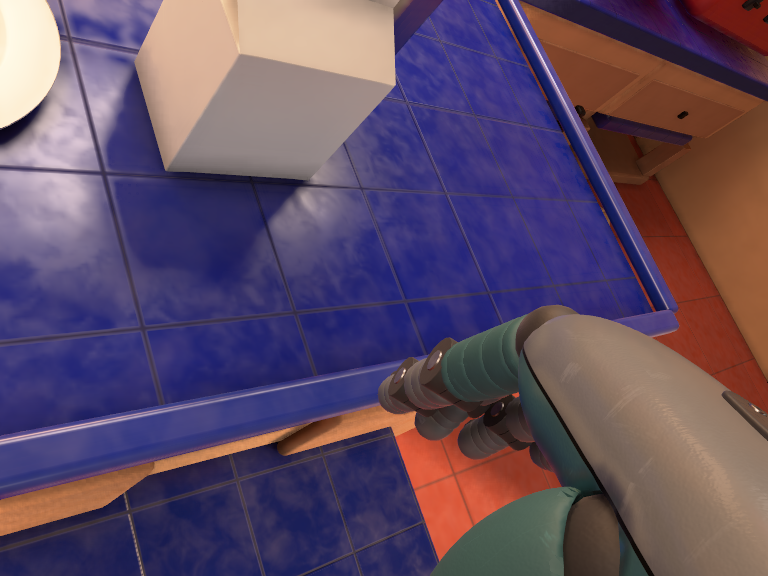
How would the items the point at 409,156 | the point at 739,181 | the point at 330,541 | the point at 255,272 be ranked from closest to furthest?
the point at 255,272 < the point at 409,156 < the point at 330,541 < the point at 739,181

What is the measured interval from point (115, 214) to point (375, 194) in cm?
34.0

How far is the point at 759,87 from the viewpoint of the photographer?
2.988 m

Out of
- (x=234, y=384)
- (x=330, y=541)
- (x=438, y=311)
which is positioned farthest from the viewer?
(x=330, y=541)

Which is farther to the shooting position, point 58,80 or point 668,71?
point 668,71

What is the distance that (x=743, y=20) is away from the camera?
8.805ft

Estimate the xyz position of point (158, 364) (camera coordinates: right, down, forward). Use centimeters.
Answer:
(-19.3, 6.6, 55.2)

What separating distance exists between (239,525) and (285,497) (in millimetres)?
87

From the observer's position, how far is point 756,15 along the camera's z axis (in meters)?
2.683

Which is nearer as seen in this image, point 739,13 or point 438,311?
point 438,311

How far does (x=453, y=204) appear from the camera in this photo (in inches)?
36.49

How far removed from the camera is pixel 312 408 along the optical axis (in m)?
0.590

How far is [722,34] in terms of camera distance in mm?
2901

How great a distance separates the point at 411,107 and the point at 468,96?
169 millimetres

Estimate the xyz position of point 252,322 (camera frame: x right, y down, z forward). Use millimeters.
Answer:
(-128, 34, 629)

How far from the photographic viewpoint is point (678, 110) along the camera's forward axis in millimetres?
2970

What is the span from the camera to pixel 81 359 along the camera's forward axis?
0.515m

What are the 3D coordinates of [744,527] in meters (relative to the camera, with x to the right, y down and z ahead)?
(0.042, 0.028, 0.075)

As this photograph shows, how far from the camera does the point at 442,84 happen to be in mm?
1065

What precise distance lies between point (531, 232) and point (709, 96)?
2.443 meters

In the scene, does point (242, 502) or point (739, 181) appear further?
point (739, 181)

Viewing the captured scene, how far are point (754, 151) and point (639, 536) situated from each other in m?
4.143

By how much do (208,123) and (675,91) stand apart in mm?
2679
